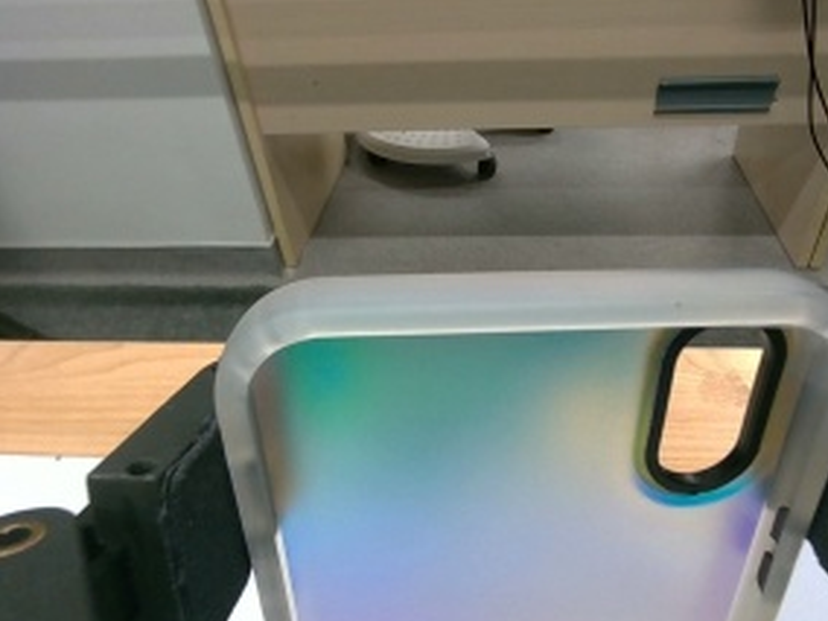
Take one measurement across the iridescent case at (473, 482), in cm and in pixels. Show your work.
True size ~ 7.1 cm
Opposite edges: (234, 482), (823, 482)
Size in pixels = 823 - 234 = 589 px
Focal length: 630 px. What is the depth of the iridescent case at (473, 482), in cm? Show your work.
Distance from the camera = focal length * true size / size in pixels = 630 * 7.1 / 589 = 7.6 cm
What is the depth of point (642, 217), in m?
1.60
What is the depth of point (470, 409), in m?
0.07
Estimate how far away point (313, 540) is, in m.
0.08
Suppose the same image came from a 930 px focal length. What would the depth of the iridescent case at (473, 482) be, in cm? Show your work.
Distance from the camera = focal length * true size / size in pixels = 930 * 7.1 / 589 = 11.2 cm
